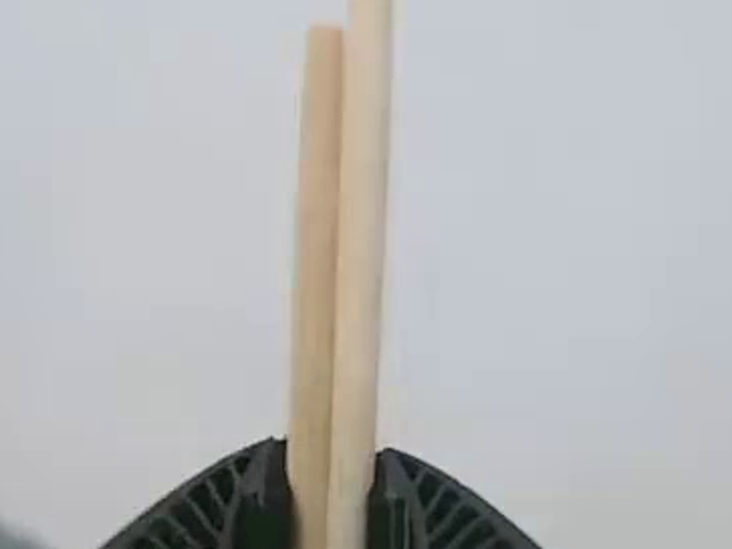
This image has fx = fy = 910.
[INFO] closer: the point at column 281, row 342 or the point at column 539, row 89: point at column 539, row 89
[INFO] distance the point at column 29, row 170 to the white wall at column 698, row 412 (mm): 335
[INFO] depth to the white wall at column 698, row 412 (mm): 375
